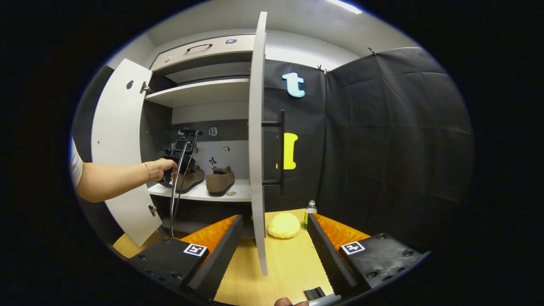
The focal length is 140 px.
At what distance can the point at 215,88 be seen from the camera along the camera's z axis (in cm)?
41.8

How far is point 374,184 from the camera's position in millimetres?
710

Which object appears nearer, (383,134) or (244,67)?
(244,67)

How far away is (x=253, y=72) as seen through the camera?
14.9 centimetres

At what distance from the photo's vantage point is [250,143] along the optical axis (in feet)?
0.540

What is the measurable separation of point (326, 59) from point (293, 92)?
85.9 centimetres

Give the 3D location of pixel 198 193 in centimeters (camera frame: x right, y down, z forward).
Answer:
(-28.9, 16.3, 45.9)

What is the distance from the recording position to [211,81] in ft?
1.219

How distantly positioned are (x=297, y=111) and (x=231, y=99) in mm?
702

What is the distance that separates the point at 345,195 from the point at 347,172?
0.726 feet

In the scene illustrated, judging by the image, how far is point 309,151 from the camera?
123.4cm

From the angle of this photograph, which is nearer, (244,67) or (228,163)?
(244,67)

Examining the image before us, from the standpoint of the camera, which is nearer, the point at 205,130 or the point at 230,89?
the point at 230,89

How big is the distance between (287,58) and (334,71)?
501 millimetres

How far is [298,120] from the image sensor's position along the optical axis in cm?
115.5

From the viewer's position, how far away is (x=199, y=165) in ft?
2.196

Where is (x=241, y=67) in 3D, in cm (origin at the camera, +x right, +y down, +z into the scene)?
(-14.7, -47.2, 49.6)

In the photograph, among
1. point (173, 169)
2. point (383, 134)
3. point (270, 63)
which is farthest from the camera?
point (270, 63)

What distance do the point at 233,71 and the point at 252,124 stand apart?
23.43 inches

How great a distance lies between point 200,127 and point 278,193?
87.6cm

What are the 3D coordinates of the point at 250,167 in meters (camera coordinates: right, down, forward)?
(-0.029, 0.016, 0.170)

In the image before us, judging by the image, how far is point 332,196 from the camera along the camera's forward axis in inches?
44.95

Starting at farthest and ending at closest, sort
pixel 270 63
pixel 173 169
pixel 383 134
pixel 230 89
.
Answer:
pixel 270 63 → pixel 383 134 → pixel 230 89 → pixel 173 169
